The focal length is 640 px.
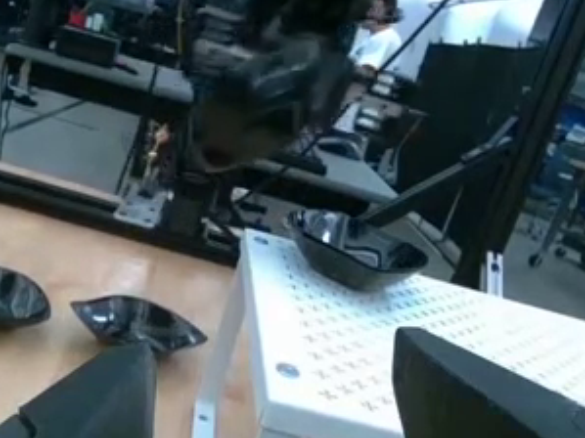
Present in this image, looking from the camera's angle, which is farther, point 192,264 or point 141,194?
point 141,194

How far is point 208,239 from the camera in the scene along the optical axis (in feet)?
2.54

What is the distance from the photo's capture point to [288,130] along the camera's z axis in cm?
44.9

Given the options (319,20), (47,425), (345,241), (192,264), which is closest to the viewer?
(47,425)

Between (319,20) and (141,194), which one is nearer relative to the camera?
(319,20)

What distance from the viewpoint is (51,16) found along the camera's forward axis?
1119 millimetres

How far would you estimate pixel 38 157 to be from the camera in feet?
10.00

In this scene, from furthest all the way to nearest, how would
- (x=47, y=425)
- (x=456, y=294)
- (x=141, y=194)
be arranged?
(x=141, y=194)
(x=456, y=294)
(x=47, y=425)

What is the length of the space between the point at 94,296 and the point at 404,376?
50.8 centimetres

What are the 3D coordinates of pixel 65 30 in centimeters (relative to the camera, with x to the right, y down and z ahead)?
(-41.7, -34.6, 112.8)

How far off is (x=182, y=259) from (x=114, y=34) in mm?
656

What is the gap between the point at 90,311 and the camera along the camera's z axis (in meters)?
0.49

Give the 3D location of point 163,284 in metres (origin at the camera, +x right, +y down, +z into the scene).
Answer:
(-0.135, 0.068, 0.647)

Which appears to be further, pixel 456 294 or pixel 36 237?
pixel 36 237

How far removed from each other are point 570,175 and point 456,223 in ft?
14.14

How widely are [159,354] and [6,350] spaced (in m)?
0.12

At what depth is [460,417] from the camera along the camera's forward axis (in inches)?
3.33

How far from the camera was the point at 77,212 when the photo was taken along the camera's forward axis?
731 millimetres

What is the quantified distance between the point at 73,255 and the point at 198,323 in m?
0.16

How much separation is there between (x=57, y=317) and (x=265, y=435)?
336 millimetres

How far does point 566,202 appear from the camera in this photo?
15.453ft

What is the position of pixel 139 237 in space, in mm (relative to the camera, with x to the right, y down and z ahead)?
(-184, 22, 745)

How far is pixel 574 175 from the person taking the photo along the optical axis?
474.5cm
